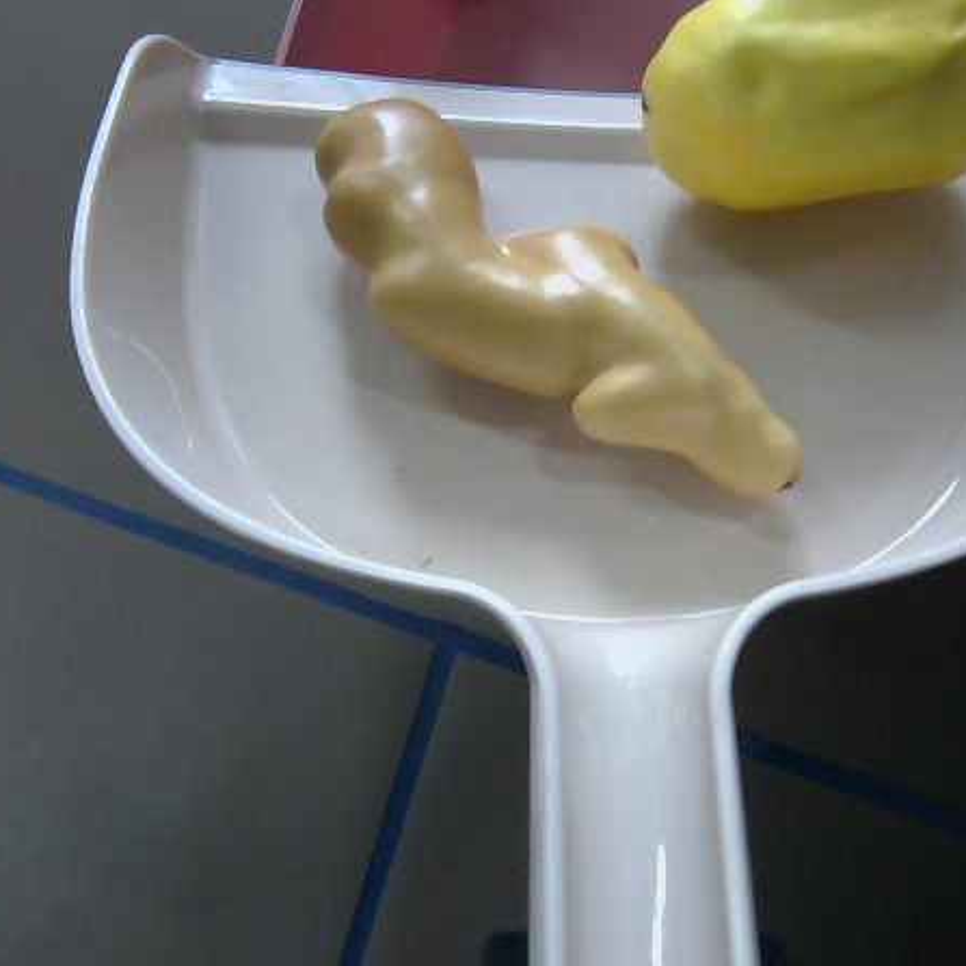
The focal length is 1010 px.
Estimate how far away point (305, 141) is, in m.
0.253
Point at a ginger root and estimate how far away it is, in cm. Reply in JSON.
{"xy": [543, 307], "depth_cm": 21.0}
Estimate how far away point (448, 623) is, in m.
0.431
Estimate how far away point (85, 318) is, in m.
0.202
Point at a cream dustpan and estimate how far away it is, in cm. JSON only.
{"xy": [284, 491], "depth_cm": 22.2}
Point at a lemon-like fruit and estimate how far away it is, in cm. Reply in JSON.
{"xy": [843, 70], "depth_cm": 20.7}
